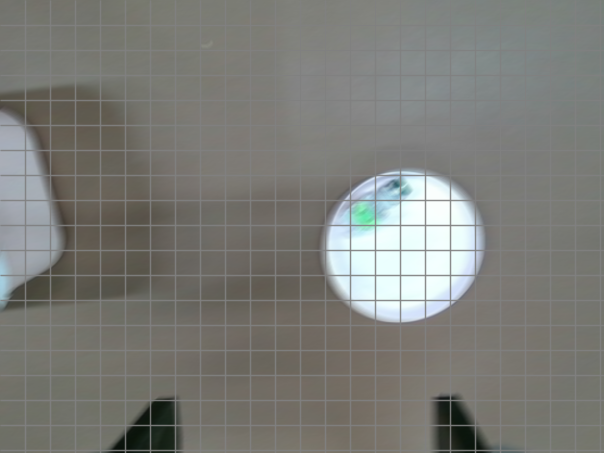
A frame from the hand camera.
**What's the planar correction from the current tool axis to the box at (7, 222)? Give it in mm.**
310 millimeters to the left, 52 millimeters up

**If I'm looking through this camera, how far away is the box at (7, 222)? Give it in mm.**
roughly 427 millimeters

